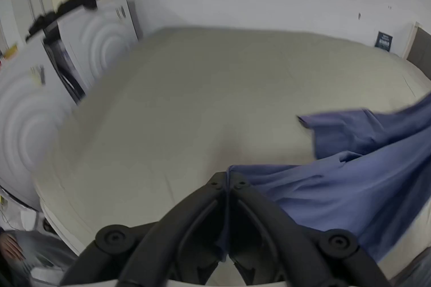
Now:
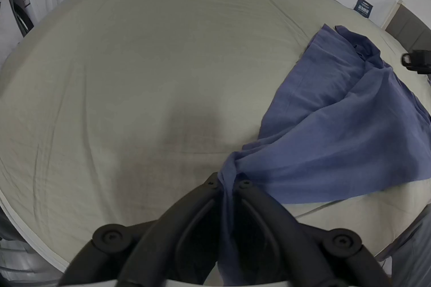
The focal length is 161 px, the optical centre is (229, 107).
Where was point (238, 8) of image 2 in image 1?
[271, 109]
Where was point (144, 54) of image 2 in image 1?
[209, 169]
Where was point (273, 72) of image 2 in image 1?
hidden
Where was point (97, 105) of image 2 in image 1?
hidden
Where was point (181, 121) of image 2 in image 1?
hidden
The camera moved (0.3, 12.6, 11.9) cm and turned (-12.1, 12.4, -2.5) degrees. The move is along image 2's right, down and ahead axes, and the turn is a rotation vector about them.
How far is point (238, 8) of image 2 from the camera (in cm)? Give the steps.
Same point in image 1: (271, 109)
Lens distortion: too large to triangulate
Estimated depth ≈ 29.6 cm
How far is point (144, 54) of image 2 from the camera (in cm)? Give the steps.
Same point in image 1: (209, 169)
Lens distortion: too large to triangulate
Estimated depth ≈ 18.7 cm
